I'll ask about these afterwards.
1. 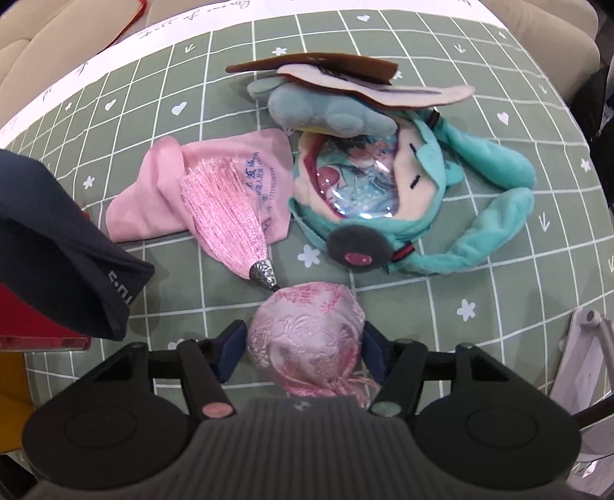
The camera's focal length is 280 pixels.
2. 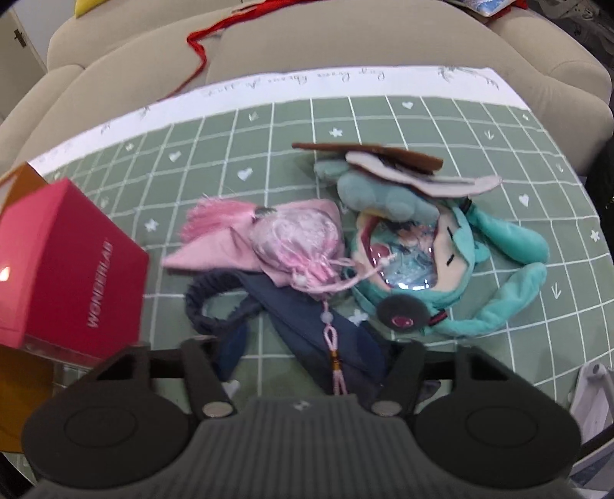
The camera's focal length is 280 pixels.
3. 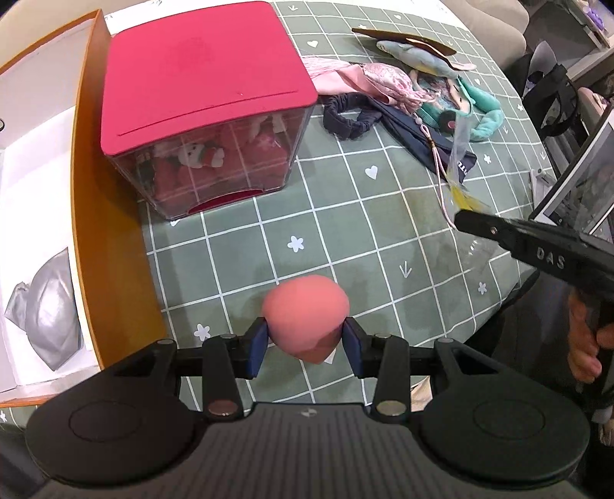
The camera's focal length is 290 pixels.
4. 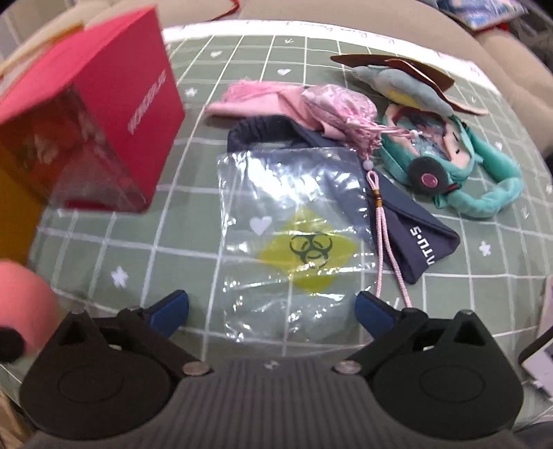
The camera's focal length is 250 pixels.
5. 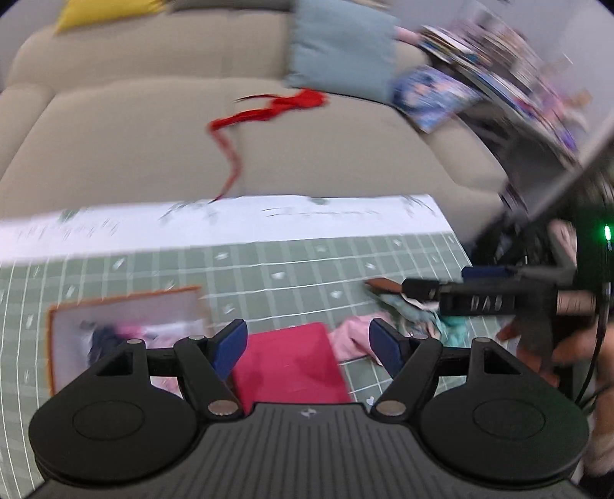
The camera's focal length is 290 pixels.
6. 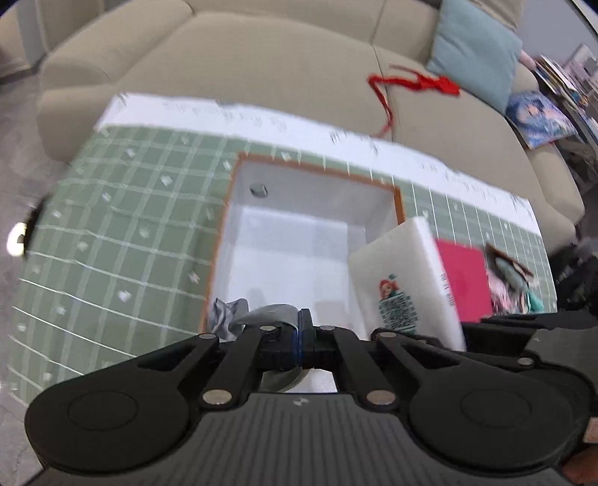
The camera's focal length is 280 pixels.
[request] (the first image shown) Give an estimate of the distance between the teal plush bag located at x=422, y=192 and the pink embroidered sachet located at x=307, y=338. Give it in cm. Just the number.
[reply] 10.1
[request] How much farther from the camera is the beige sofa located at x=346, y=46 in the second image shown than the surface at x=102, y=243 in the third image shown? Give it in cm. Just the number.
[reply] 27.1
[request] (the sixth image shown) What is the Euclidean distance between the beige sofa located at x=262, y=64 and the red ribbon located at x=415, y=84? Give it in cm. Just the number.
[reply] 45.7
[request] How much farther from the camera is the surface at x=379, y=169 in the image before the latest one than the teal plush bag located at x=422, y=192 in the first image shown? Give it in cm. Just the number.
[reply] 61.3
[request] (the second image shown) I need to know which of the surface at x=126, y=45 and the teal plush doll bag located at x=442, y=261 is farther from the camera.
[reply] surface at x=126, y=45
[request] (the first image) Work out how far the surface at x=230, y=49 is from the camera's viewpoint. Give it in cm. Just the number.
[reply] 22.3
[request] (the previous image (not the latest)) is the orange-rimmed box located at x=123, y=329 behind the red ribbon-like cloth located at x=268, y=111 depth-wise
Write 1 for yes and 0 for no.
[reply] 0
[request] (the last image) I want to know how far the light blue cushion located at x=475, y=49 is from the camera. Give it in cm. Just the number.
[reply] 72.6
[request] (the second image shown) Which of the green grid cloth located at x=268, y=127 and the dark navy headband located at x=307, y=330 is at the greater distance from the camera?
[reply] green grid cloth
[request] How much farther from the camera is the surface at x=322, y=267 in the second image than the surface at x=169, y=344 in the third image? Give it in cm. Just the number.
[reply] 9.1
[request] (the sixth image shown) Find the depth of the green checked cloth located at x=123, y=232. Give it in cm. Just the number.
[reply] 34.9
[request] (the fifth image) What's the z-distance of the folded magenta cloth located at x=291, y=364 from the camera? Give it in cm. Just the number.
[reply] 30.0
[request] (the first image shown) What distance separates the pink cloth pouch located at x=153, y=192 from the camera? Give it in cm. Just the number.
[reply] 17.4
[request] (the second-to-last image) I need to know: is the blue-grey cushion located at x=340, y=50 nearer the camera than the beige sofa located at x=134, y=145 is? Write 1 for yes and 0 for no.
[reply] 0
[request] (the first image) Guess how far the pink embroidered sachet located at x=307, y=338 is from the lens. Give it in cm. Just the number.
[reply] 11.8
